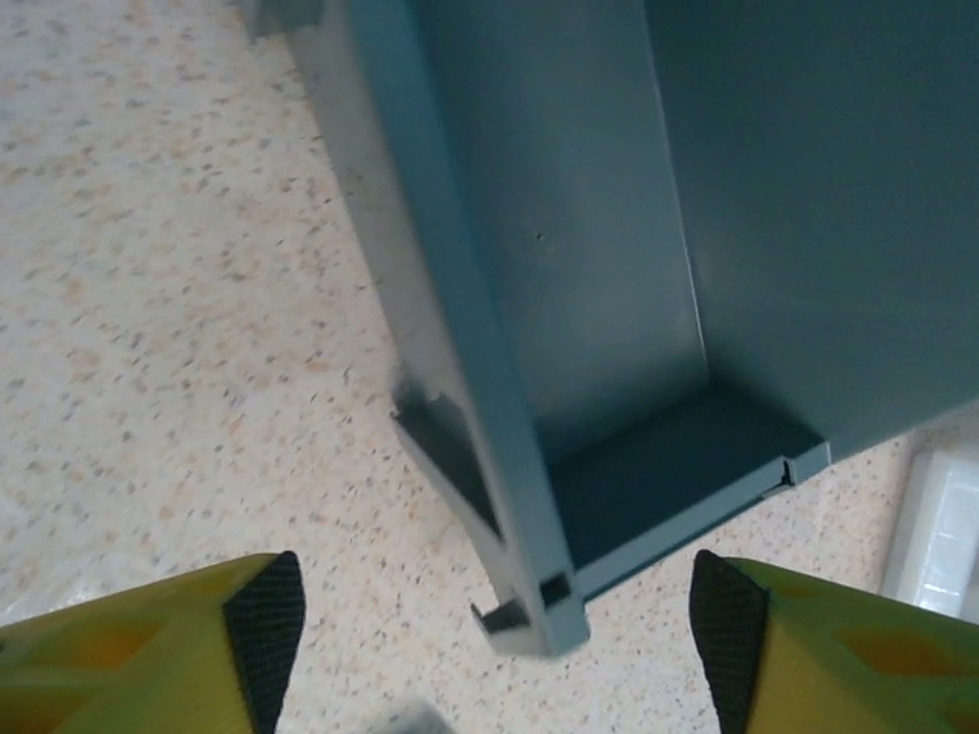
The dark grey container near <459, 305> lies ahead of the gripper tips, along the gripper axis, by 1 in.
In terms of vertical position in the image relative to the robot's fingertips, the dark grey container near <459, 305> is further up.
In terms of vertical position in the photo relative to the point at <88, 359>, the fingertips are further down.
